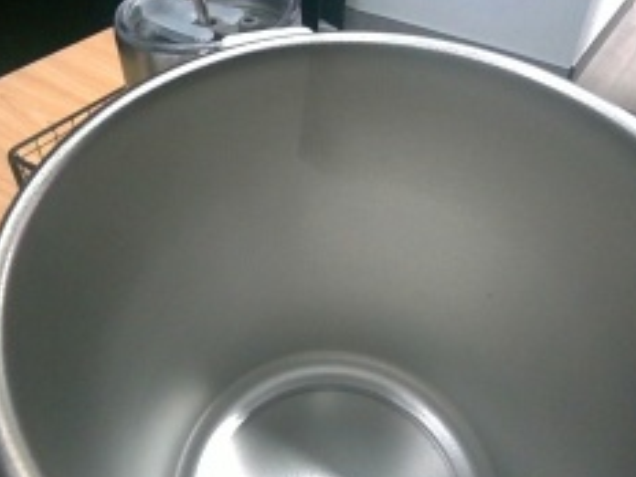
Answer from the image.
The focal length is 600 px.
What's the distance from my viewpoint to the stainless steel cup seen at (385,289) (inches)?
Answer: 4.4 inches
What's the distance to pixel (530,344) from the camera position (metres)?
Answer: 0.099 metres
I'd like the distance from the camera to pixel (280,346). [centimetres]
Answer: 11.7 centimetres
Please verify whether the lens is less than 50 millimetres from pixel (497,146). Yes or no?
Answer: no
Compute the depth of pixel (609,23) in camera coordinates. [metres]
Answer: 2.014 metres
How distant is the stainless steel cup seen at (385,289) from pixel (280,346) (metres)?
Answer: 0.023 metres
